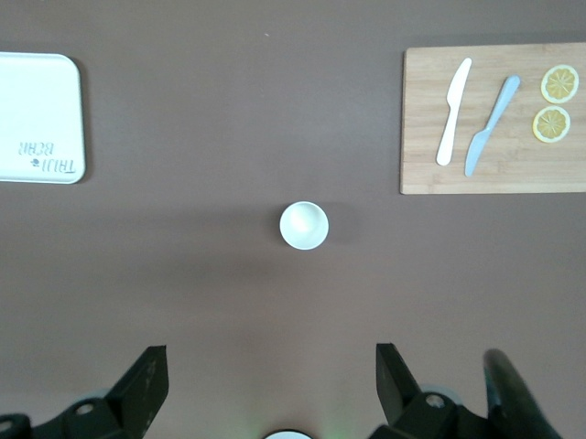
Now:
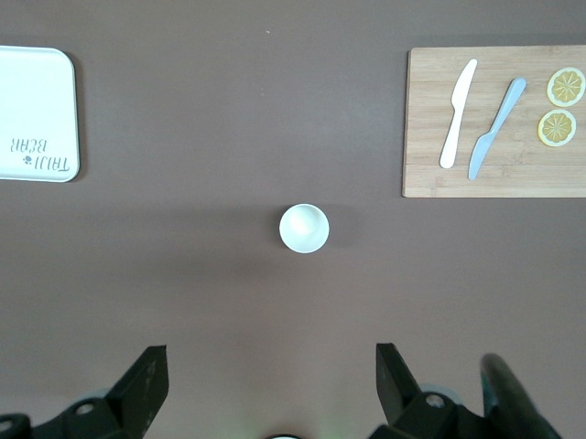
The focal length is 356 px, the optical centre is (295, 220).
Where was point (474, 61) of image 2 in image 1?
[469, 60]
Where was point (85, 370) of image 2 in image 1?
[93, 367]
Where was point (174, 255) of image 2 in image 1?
[178, 254]
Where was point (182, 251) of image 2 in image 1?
[186, 250]
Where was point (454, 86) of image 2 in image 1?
[449, 85]
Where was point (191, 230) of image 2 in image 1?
[194, 229]
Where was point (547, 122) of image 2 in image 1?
[541, 118]
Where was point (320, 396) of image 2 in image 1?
[323, 391]
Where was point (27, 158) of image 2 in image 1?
[35, 161]
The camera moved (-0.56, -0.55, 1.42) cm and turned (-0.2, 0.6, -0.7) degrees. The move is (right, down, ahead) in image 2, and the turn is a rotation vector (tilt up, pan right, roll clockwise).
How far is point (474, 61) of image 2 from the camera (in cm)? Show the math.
In image 1: (469, 60)
Lens distortion: small
Without the rotation = (469, 60) rotated by (0.2, -0.6, 0.7) degrees = (467, 61)
Shift in x = 467 - 474 = -7 px, too small to triangulate
Depth by eye ≈ 55.5 cm
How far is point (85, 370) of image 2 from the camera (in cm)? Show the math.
In image 1: (93, 367)
Lens distortion: small
Without the rotation = (93, 367) rotated by (0.2, -0.6, 0.7) degrees = (87, 364)
Shift in y = 364 - 370 = -6 px, too small to triangulate
Depth by eye ≈ 69.2 cm
